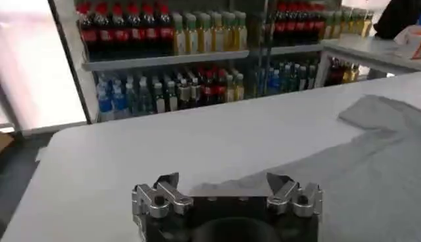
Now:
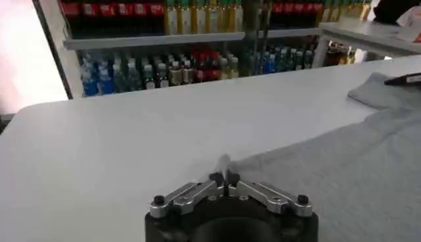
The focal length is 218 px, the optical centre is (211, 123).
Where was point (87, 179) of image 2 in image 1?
[112, 194]
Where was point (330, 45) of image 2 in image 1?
[333, 60]
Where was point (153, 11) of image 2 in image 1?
[163, 34]
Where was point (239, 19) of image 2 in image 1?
[243, 38]
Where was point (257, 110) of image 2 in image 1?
[256, 132]
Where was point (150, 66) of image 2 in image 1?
[160, 84]
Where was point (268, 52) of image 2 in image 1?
[272, 68]
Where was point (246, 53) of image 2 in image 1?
[251, 69]
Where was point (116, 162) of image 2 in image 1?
[135, 180]
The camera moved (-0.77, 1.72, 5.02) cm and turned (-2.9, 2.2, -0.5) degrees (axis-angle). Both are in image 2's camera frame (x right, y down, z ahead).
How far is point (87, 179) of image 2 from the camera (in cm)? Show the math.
Same point in image 1: (112, 194)
Lens distortion: small
Corrected for the turn = (112, 194) rotated by (2.9, -2.2, 0.5) degrees = (103, 182)
Parallax in x = 103 - 87 = 16 px
Pixels from centre = 103 - 211 = -108 px
Depth = (focal length * move right - pixels from centre * move ahead) / parallax = (218 * (-0.77) - (-108) * 5.02) / 16 = (-167.86 - (-542.16)) / 16 = 374.3 / 16 = 23.4 cm
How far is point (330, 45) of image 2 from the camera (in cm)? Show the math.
Same point in image 1: (333, 60)
Lens distortion: small
Corrected for the turn = (333, 60) rotated by (2.9, -2.2, 0.5) degrees = (325, 50)
Parallax in x = 325 - 330 = -5 px, too small to triangulate
Depth ≈ 152.5 cm
